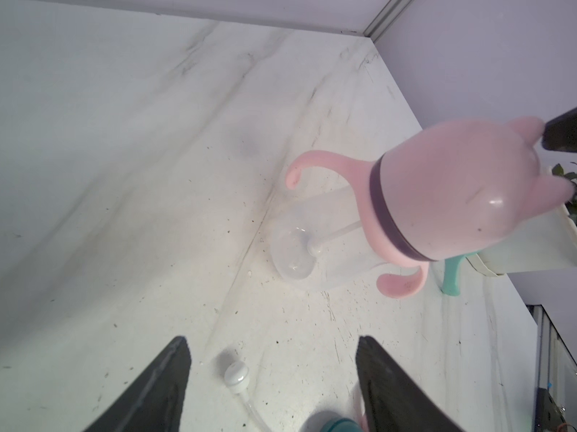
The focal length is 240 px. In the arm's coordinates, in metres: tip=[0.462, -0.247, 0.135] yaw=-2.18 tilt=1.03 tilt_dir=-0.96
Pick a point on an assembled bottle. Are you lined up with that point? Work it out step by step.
Assembled bottle: pixel (443, 194)
Going straight down, the gripper lands at: (203, 347)
Error right in the picture: about 0.064 m
Error up in the picture: about 0.062 m
Picture right, in the arm's axes = (cos(yaw), sin(yaw)) = (cos(-2.18), sin(-2.18)) = (-0.572, -0.820)
Picture up, in the arm's axes = (-sin(yaw), cos(yaw)) = (0.820, -0.572)
Move = error right * picture right + error up * picture up = 0.064 * (-0.572, -0.820) + 0.062 * (0.820, -0.572) = (0.014, -0.088) m
Goal = tip + move = (0.462, -0.247) + (0.014, -0.088) = (0.476, -0.335) m
Distance to move = sqrt(0.014^2 + (-0.088)^2) = 0.089 m
Lined up (within 0.02 m)? 0.089 >= 0.02, so no
